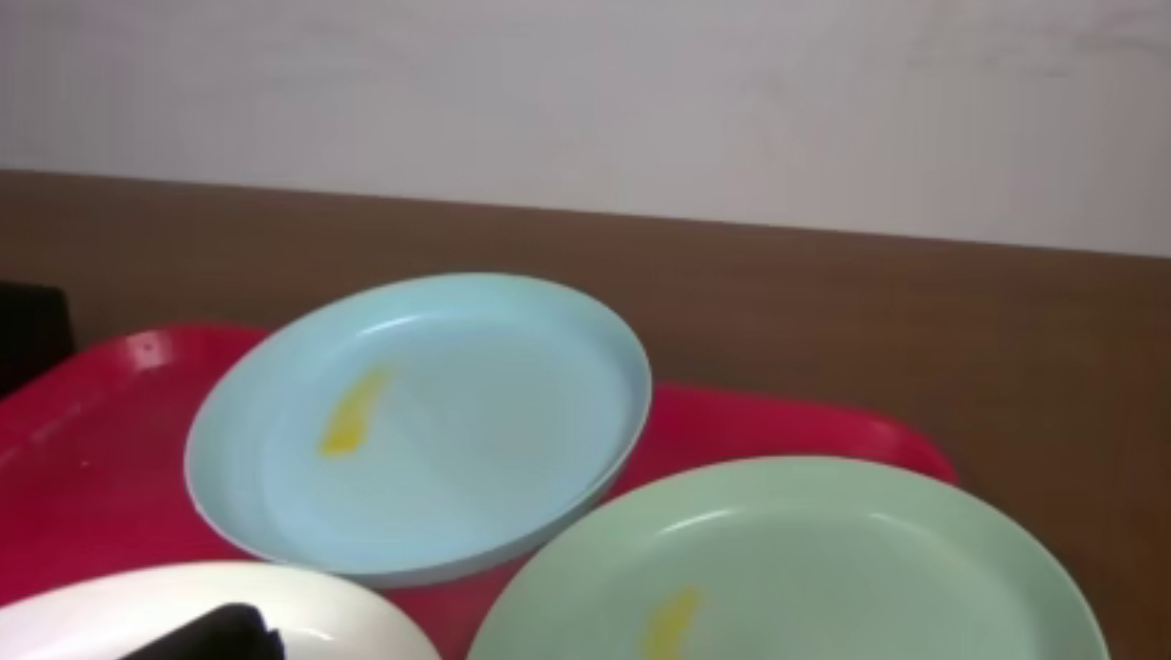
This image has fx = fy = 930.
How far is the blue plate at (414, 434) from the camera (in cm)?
36.1
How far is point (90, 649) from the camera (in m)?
0.293
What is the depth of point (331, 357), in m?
0.433
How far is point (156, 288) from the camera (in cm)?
55.2
